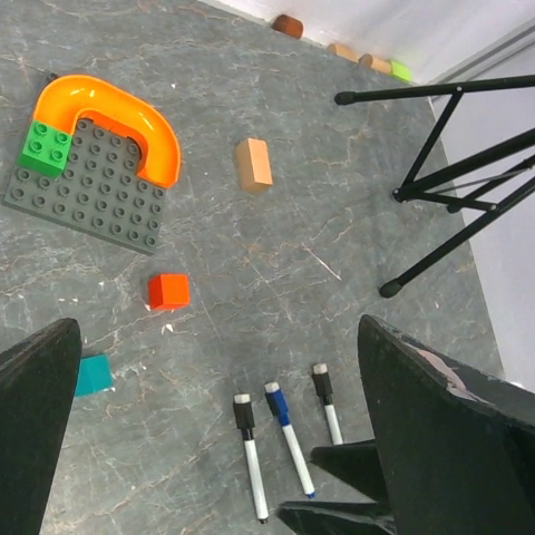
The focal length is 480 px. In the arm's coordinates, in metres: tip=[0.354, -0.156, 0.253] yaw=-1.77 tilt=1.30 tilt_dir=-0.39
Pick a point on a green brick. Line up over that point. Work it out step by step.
Green brick: at (47, 145)
Spot straight below the gripper: (23, 397)
Error right in the image ≈ -0.017 m, ignoring height (the point only appears right of the landing spot because of the viewpoint)
Error up in the image ≈ 0.180 m
Image right, in the arm's axes = (cos(yaw), sin(yaw)) = (cos(-1.77), sin(-1.77)) = (-0.198, -0.980)
Image up, in the arm's axes = (-sin(yaw), cos(yaw)) = (0.980, -0.198)
Move = error right × image right + error up × image up = -0.017 × (-0.198, -0.980) + 0.180 × (0.980, -0.198) = (0.180, -0.019) m
New position = tip + move = (0.354, -0.156) + (0.180, -0.019) = (0.534, -0.175) m
Distance to move = √(0.180² + (-0.019)²) = 0.181 m
Already lined up (within 0.02 m)? 0.181 ≥ 0.02, so no
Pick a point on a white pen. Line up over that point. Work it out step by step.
White pen: at (241, 400)
Spot straight below the gripper: (23, 397)
Error right in the image ≈ 0.183 m
Error up in the image ≈ 0.007 m
Image right, in the arm's axes = (cos(yaw), sin(yaw)) = (cos(-1.77), sin(-1.77)) = (-0.198, -0.980)
Image up, in the arm's axes = (-sin(yaw), cos(yaw)) = (0.980, -0.198)
Move = error right × image right + error up × image up = 0.183 × (-0.198, -0.980) + 0.007 × (0.980, -0.198) = (-0.029, -0.181) m
New position = tip + move = (0.354, -0.156) + (-0.029, -0.181) = (0.325, -0.337) m
Distance to move = √((-0.029)² + (-0.181)²) = 0.183 m
Already lined up (within 0.02 m)? 0.183 ≥ 0.02, so no
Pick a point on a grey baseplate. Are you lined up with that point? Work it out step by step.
Grey baseplate: at (99, 201)
Spot straight below the gripper: (23, 397)
Error right in the image ≈ 0.034 m
Error up in the image ≈ 0.157 m
Image right, in the arm's axes = (cos(yaw), sin(yaw)) = (cos(-1.77), sin(-1.77)) = (-0.198, -0.980)
Image up, in the arm's axes = (-sin(yaw), cos(yaw)) = (0.980, -0.198)
Move = error right × image right + error up × image up = 0.034 × (-0.198, -0.980) + 0.157 × (0.980, -0.198) = (0.147, -0.064) m
New position = tip + move = (0.354, -0.156) + (0.147, -0.064) = (0.501, -0.220) m
Distance to move = √(0.147² + (-0.064)²) = 0.160 m
Lined up (within 0.02 m)? 0.160 ≥ 0.02, so no
